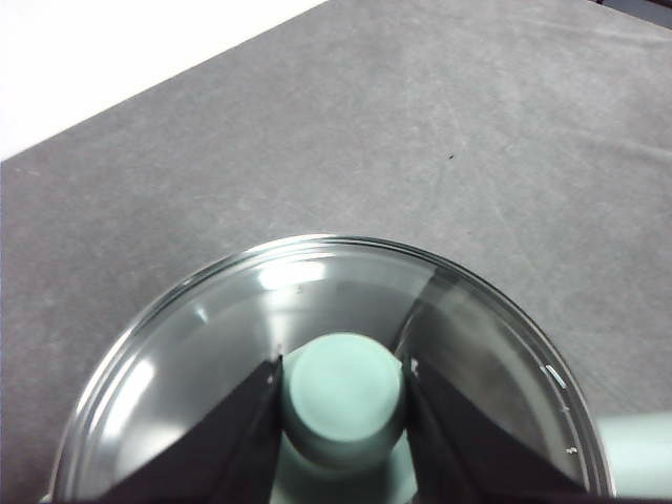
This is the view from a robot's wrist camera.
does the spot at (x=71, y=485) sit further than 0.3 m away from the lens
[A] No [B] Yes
[A]
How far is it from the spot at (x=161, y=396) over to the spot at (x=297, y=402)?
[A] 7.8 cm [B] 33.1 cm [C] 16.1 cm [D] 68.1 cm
[A]
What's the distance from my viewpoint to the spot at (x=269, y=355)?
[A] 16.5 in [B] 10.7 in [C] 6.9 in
[C]
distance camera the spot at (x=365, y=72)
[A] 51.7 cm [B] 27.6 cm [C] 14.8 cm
[A]
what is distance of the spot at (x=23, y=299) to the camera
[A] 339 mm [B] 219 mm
[A]
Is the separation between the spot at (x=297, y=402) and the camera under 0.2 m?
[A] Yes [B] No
[A]
